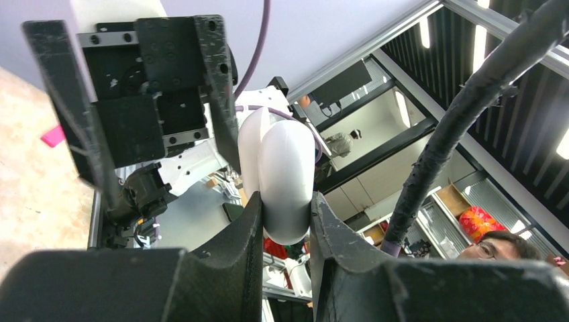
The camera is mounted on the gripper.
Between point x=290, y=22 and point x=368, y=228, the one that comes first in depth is point x=290, y=22.
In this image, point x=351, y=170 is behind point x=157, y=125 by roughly 4.0 meters.
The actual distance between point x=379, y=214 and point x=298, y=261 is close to 3.2 meters.
